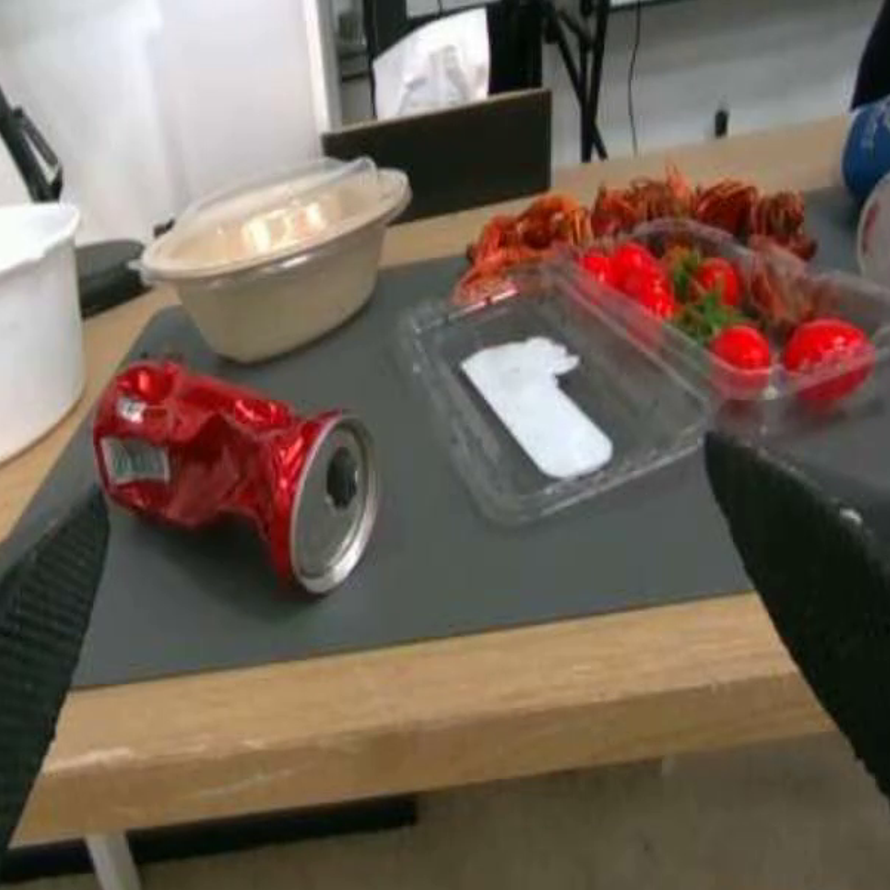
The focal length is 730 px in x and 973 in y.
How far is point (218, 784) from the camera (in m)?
0.225
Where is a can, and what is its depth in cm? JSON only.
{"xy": [237, 464], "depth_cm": 27.8}
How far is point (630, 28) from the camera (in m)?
2.639
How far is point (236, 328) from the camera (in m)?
0.456
